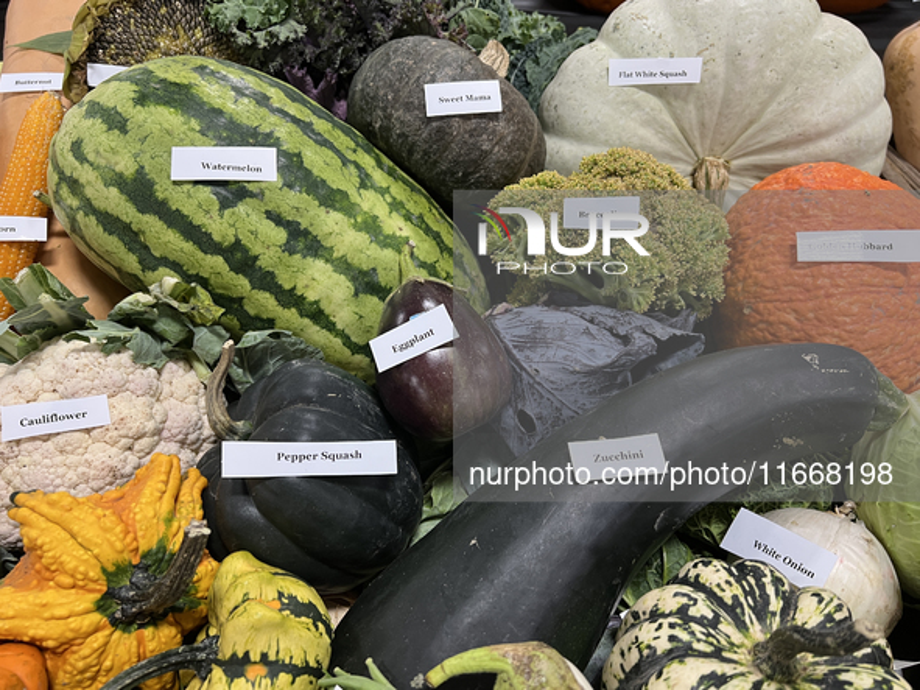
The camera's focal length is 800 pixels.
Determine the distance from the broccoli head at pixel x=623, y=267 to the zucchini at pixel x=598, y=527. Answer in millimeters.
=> About 172 millimeters.
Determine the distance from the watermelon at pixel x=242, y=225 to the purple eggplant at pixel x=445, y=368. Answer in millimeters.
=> About 197 millimeters.
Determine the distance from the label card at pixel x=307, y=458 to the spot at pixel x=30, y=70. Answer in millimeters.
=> About 583 millimeters.
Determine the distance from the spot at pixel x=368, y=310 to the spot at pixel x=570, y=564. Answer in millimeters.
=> About 250 millimeters.
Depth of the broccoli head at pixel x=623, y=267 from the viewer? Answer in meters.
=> About 0.538 meters.
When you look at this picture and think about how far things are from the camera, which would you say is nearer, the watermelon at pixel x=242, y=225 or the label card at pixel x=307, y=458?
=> The label card.
